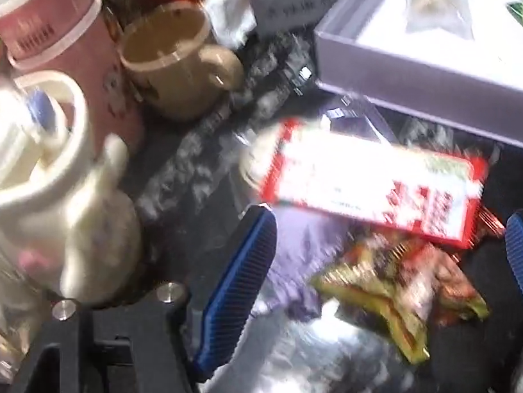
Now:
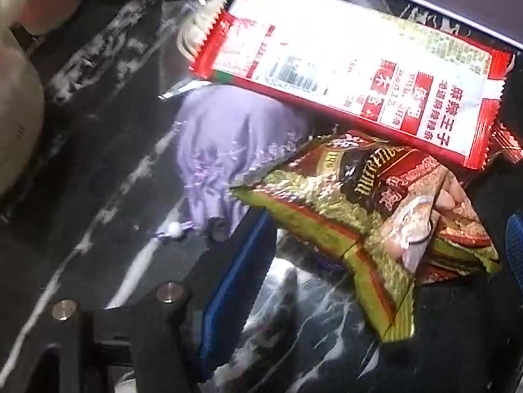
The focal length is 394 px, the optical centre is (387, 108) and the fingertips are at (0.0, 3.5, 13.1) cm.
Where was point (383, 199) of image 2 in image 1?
[402, 276]
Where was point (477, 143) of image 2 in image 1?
[465, 229]
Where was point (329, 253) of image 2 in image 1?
[372, 314]
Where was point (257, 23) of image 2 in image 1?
[302, 162]
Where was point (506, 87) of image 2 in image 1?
[487, 181]
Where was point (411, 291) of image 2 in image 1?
[425, 331]
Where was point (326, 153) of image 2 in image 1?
[363, 251]
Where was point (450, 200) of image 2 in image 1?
[447, 272]
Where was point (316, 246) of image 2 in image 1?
[363, 310]
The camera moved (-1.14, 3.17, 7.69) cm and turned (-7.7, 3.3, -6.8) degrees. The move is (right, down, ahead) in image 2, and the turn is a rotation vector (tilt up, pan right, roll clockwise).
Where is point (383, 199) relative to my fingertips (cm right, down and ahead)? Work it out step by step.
In image 1: (402, 276)
Lens distortion: significant, but it mostly cancels in the depth
Without the rotation = (402, 276) rotated by (7.7, -3.3, 6.8) degrees = (363, 216)
Parallax in x = 363 − 383 = -20 px
Pixels from centre = 363 − 387 = -24 px
Depth = (focal length × move right − pixels from centre × move ahead) / parallax = (394 × (-1.14) − (-24) × 7.69) / (-20) = (-449.16 − (-184.56)) / (-20) = -264.6 / (-20) = 13.2 cm
Right of the camera = (x − centre x) × depth / focal length = (383 − 387) × 13.2 / 394 = -0.1 cm
Down from the camera = (y − centre y) × depth / focal length = (199 − 108) × 13.2 / 394 = 3.0 cm
Offset = (right, down, depth) − fingertips = (-0.1, 3.0, 13.2) − (0.0, 3.5, 13.1) = (-0.1, -0.5, 0.1) cm
If I closed now, would that point be between the fingertips? yes
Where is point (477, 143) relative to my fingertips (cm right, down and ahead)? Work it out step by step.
In image 1: (465, 229)
Lens distortion: small
Without the rotation = (465, 229) rotated by (7.7, -3.3, 6.8) degrees = (428, 179)
Parallax in x = 428 − 477 = -49 px
Pixels from centre = 428 − 387 = 41 px
Depth = (focal length × move right − pixels from centre × move ahead) / parallax = (394 × (-1.14) − 41 × 7.69) / (-49) = (-449.16 − 315.29) / (-49) = -764.45 / (-49) = 15.6 cm
Right of the camera = (x − centre x) × depth / focal length = (477 − 387) × 15.6 / 394 = 3.6 cm
Down from the camera = (y − centre y) × depth / focal length = (143 − 108) × 15.6 / 394 = 1.4 cm
Offset = (right, down, depth) − fingertips = (3.6, 1.4, 15.6) − (0.0, 3.5, 13.1) = (3.6, -2.1, 2.5) cm
If I closed now, would that point be between the fingertips? no
